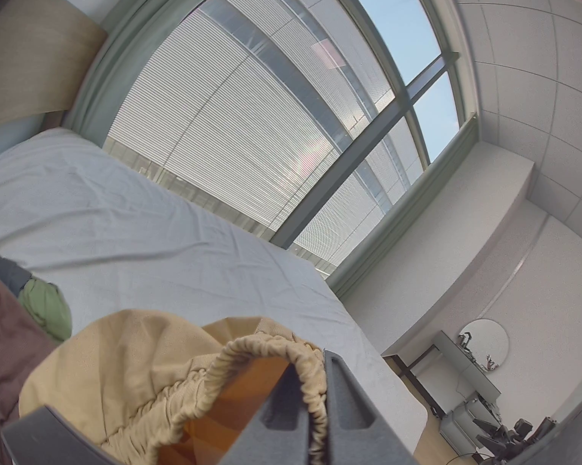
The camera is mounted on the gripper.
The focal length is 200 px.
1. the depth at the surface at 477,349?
57.2 in
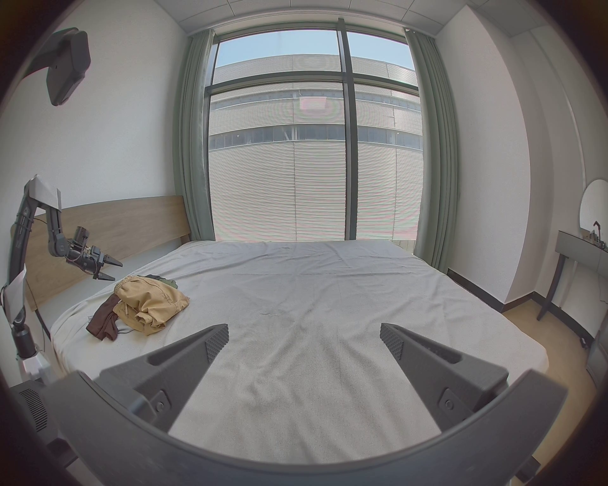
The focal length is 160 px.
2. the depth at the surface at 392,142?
50.6 in
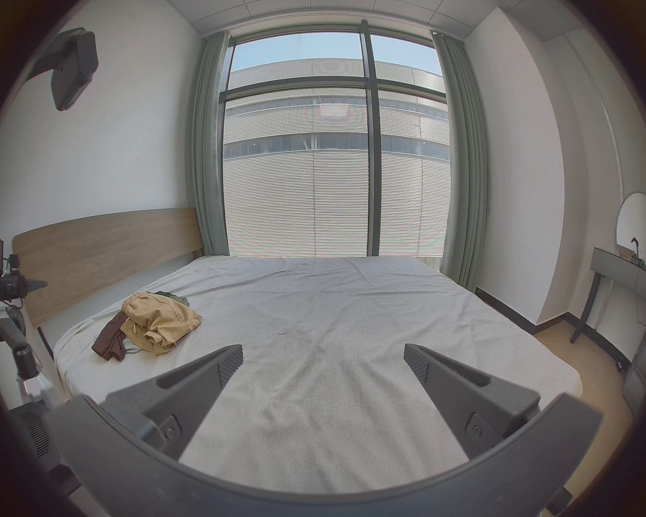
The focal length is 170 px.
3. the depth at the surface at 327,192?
58.9 in
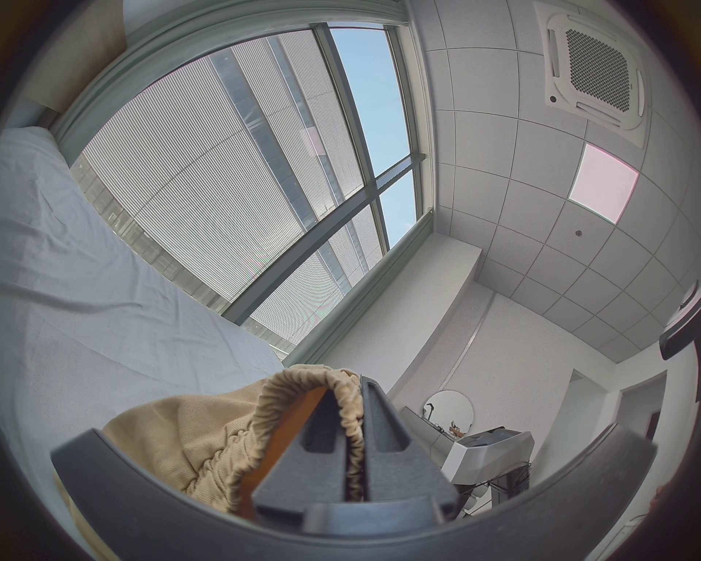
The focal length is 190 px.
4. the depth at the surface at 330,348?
77.8 in
